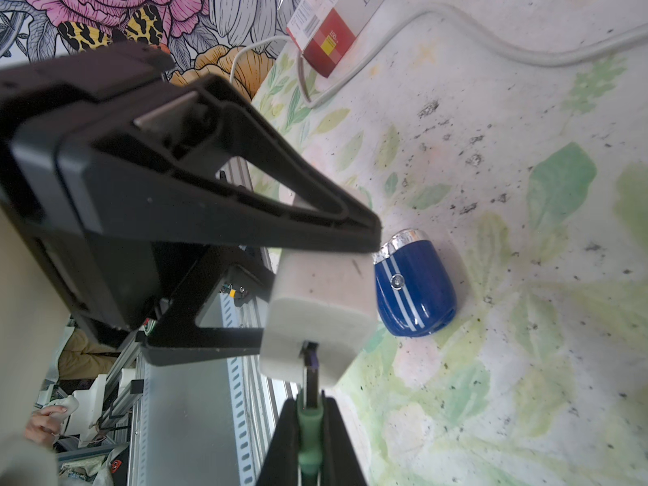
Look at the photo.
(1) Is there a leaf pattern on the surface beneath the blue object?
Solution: Yes, the surface beneath the blue object has a leaf pattern.
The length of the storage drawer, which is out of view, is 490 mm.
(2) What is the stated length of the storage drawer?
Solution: 490 mm
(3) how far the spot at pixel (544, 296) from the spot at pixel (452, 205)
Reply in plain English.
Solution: It comes to 81 mm.
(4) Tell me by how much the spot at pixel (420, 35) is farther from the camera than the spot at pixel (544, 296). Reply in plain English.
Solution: Estimated 118 mm.
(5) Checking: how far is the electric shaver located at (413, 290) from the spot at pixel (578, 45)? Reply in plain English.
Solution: Best guess: 180 mm.
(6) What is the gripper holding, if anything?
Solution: The gripper is holding a white, block-shaped object.
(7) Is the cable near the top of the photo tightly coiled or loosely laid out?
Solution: Loosely laid out
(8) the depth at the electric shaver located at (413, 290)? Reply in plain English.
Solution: It's 187 mm away.
